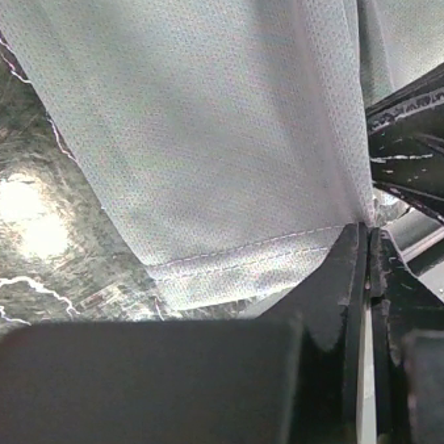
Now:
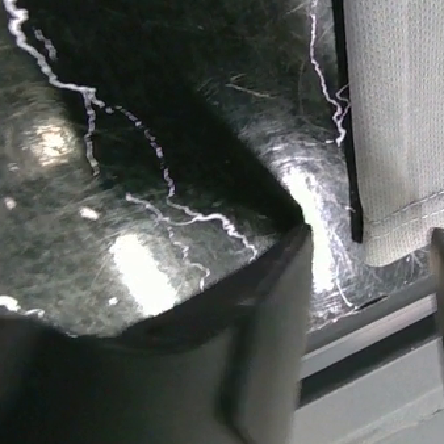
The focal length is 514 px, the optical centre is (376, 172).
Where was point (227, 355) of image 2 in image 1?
on the gripper
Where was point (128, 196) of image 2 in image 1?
out of view
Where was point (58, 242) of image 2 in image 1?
out of view
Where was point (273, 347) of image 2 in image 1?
on the gripper
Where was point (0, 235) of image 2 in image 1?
out of view
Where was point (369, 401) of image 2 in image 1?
hidden
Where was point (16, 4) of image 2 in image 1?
out of view
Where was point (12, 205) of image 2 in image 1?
out of view
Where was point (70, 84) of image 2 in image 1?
out of view
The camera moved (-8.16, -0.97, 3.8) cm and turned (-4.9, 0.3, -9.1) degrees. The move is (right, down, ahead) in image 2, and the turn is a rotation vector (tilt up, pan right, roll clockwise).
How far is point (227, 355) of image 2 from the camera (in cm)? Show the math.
In image 1: it moves with the camera, so can't triangulate
Estimated depth ≈ 6.4 cm
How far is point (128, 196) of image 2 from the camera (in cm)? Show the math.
In image 1: out of view, so can't triangulate
Estimated depth ≈ 11.8 cm
